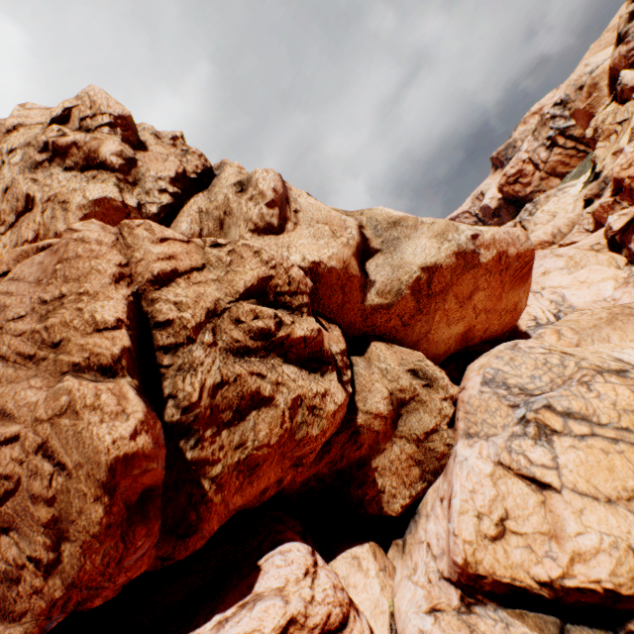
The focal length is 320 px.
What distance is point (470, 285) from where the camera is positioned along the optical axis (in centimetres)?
1108

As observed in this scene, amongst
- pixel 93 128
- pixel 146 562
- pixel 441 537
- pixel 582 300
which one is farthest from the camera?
pixel 582 300

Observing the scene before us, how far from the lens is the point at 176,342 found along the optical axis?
7.60m

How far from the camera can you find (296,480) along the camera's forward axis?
412 inches

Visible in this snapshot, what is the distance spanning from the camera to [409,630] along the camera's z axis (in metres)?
7.64

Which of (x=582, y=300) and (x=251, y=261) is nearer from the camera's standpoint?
(x=251, y=261)

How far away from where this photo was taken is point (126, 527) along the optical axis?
595cm

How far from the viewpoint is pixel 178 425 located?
24.1 ft

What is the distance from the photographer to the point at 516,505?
7.28 metres

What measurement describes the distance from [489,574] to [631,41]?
35793 millimetres

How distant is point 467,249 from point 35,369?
1201cm

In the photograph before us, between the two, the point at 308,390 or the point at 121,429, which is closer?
the point at 121,429

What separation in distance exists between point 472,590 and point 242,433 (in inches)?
252

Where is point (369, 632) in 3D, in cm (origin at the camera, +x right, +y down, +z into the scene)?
(134, 815, 819)

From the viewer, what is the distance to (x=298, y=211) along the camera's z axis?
37.7ft

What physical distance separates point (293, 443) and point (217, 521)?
2.77 meters

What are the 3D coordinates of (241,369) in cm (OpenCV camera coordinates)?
(-187, 128, 783)

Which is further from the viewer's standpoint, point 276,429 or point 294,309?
point 294,309

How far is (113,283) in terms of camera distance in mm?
7281

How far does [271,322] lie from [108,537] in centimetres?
529

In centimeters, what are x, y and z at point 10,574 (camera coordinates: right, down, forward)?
(-584, 489, 604)

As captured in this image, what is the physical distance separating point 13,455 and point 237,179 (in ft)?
37.0

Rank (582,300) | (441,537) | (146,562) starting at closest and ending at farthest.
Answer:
(146,562)
(441,537)
(582,300)
